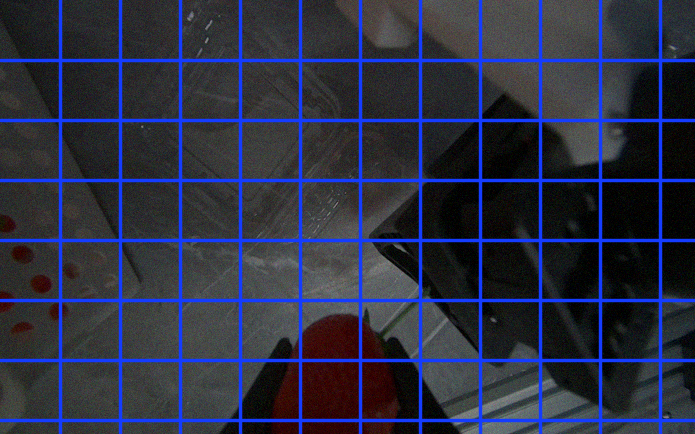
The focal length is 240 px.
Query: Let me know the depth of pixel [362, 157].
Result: Roughly 6.6 in.
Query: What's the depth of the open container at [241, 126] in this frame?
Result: Roughly 6.2 in.
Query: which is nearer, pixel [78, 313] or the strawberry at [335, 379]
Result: The strawberry at [335, 379].
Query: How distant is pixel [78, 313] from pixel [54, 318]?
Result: Roughly 0.4 in.
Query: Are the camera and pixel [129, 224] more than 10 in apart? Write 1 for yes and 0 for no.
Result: 0
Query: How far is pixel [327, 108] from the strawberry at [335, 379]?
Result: Roughly 5.6 in.
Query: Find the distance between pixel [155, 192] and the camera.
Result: Roughly 6.3 in.
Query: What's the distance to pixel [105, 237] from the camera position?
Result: Roughly 6.1 in.
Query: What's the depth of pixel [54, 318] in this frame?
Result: Roughly 4.4 in.
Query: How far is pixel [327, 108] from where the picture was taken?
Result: Roughly 6.3 in.
